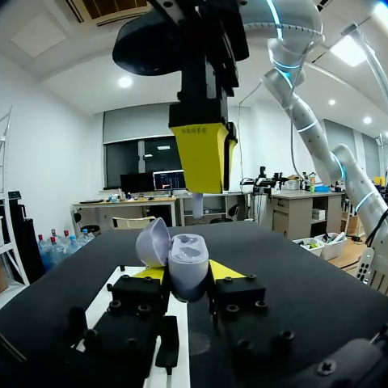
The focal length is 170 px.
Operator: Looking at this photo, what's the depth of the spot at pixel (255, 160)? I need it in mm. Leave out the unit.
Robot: 3063
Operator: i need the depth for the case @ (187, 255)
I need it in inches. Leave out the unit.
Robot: 3.9
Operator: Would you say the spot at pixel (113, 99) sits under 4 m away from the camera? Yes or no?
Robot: yes
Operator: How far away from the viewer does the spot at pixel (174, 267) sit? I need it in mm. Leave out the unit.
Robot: 94
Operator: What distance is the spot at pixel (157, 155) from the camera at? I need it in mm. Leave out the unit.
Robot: 3099
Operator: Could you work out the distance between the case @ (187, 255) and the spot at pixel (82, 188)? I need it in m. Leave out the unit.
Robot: 3.147
